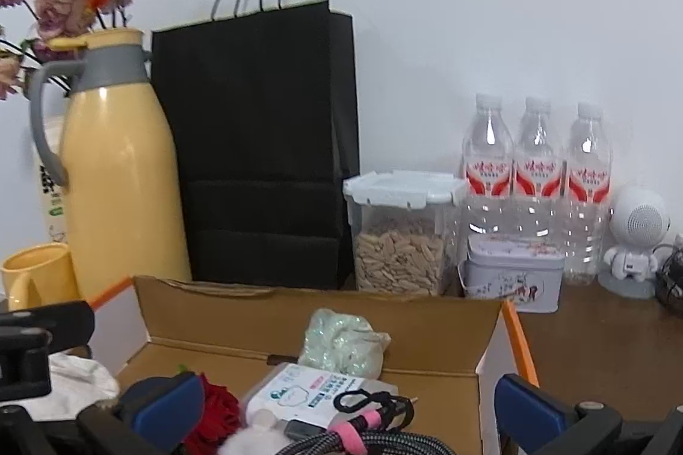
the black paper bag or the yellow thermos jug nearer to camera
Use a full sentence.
The black paper bag and the yellow thermos jug differ in depth, and the closer of them is the yellow thermos jug.
